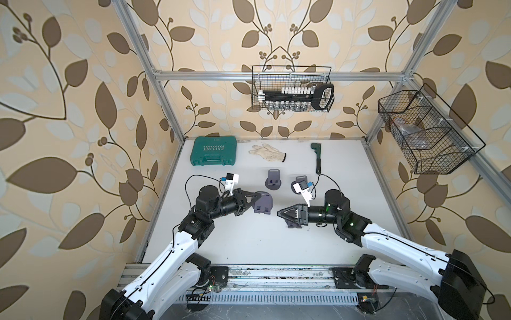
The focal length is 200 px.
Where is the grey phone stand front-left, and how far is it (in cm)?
(264, 204), 70.1 cm
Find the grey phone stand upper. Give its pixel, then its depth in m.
(303, 179), 0.957 m
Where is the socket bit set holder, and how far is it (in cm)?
(318, 96), 83.8 cm
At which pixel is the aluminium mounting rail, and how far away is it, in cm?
(241, 278), 76.9 cm
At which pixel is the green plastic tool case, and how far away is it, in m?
(214, 150), 1.103 m
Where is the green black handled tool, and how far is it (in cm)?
(317, 146), 116.7 cm
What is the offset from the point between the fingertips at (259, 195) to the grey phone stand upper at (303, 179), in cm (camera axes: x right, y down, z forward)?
20.8, -3.5, 23.8
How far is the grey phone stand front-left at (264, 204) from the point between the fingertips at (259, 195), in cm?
3.8
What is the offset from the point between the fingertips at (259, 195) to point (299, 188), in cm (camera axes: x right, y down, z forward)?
13.6, -3.3, -4.3
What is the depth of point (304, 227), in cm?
88.2
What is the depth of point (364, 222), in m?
0.582
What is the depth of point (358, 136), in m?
1.254
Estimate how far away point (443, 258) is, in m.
0.439
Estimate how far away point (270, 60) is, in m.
0.893
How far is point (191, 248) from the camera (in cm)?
53.1
